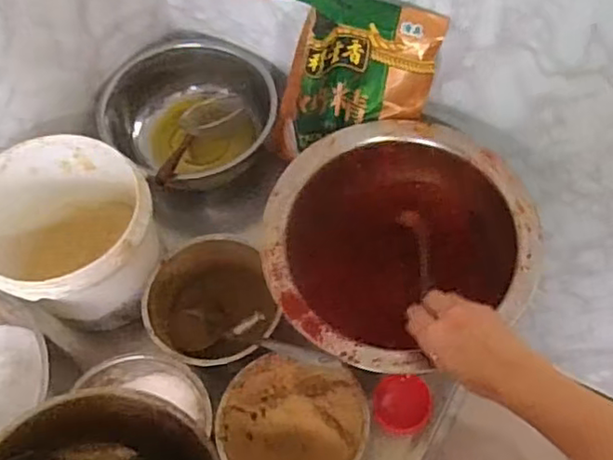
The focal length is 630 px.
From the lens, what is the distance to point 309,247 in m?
0.768

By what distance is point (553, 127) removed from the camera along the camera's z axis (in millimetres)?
702

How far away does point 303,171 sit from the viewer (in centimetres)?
71.4

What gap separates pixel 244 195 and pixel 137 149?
0.162 meters

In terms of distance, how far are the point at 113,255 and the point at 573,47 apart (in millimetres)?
516

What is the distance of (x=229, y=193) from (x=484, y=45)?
0.452m

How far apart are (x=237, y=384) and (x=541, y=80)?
460 millimetres

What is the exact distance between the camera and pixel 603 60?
59.8 cm

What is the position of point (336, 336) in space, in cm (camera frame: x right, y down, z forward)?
(3.1, 10.6, 62.1)

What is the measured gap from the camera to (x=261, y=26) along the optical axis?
862mm

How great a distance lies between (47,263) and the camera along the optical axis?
0.818 m

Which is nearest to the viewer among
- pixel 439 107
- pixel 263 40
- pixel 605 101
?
pixel 605 101

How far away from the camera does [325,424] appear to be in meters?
0.656

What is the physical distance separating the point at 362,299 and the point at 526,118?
29.9cm

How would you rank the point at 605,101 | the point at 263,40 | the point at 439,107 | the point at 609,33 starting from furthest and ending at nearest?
the point at 263,40, the point at 439,107, the point at 605,101, the point at 609,33

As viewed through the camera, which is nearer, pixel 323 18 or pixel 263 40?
pixel 323 18

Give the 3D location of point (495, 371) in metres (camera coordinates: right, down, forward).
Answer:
(0.156, 0.116, 0.500)

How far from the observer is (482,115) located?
75.1 cm

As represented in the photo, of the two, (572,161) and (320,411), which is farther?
(572,161)

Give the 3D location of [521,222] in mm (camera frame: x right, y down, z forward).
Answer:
(237, -9, 667)

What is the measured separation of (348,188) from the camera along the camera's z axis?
2.550 feet

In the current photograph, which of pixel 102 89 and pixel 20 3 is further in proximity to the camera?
pixel 102 89

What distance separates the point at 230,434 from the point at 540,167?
48.2 centimetres
